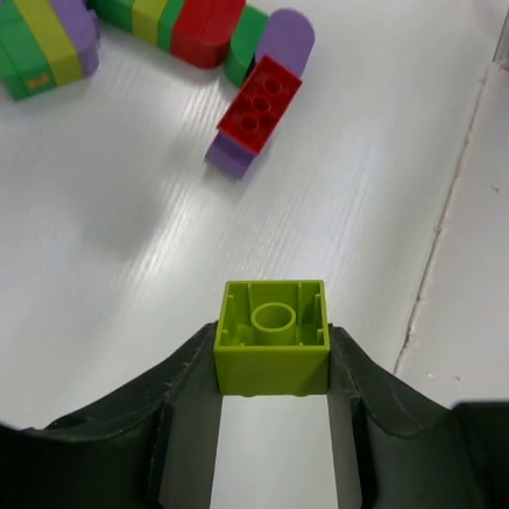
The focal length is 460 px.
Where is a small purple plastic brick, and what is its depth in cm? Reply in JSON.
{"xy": [287, 41], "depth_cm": 33.9}
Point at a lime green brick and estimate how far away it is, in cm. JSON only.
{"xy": [168, 26], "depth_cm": 31.4}
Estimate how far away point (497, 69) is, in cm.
44.0
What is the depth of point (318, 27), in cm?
38.5
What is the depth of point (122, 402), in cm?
8.5
